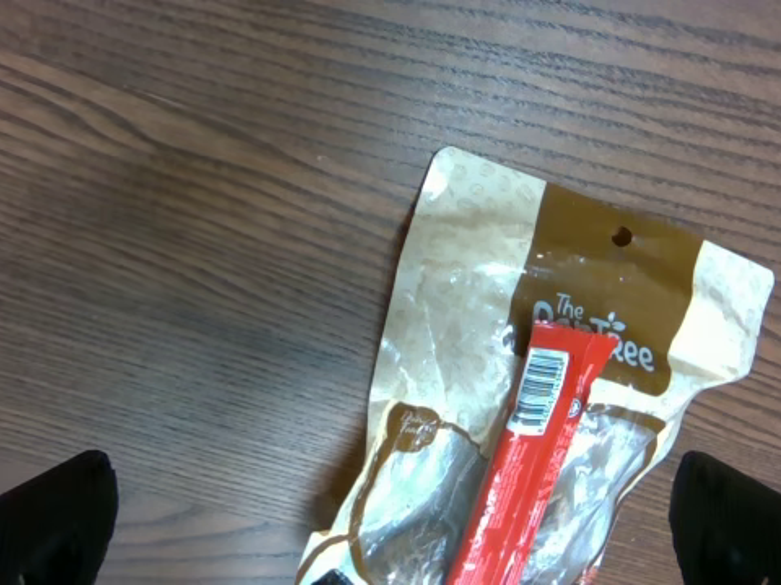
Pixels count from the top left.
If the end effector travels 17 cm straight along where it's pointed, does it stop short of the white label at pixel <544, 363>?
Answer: no
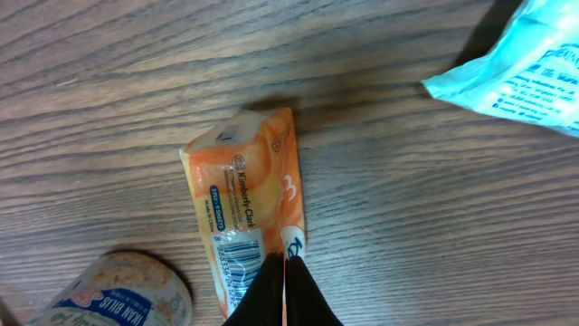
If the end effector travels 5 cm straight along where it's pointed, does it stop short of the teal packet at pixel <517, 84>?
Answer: no
